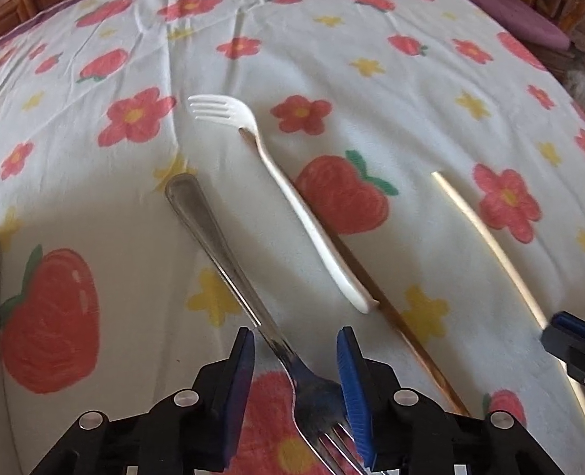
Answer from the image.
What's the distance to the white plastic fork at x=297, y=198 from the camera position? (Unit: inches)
6.1

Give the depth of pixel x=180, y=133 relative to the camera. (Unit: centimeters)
17.8

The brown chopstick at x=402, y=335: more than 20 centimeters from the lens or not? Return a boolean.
false

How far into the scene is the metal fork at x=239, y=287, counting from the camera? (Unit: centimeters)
13.9

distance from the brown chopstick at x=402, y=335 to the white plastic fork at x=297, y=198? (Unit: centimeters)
8.0

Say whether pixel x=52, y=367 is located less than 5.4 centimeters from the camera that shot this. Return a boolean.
false

